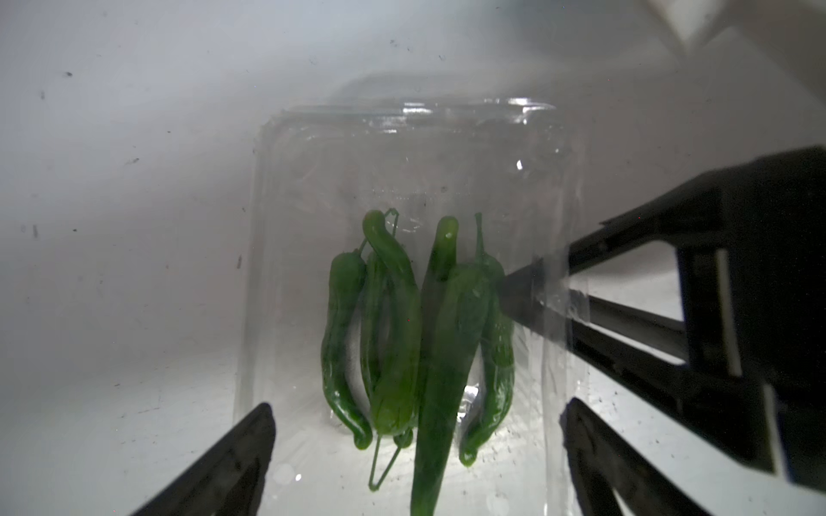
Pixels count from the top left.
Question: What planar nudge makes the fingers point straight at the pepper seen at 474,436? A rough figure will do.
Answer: 32 mm to the right and 56 mm down.

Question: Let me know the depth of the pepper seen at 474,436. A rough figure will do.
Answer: 147 mm.

